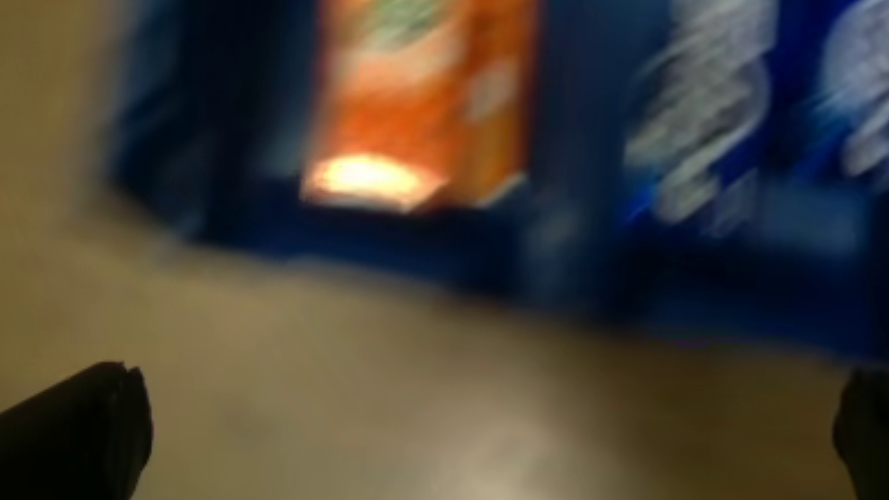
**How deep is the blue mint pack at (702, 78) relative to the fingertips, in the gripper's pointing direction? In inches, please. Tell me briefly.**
Roughly 4.6 in ahead of the tips.

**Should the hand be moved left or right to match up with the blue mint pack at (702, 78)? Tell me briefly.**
right

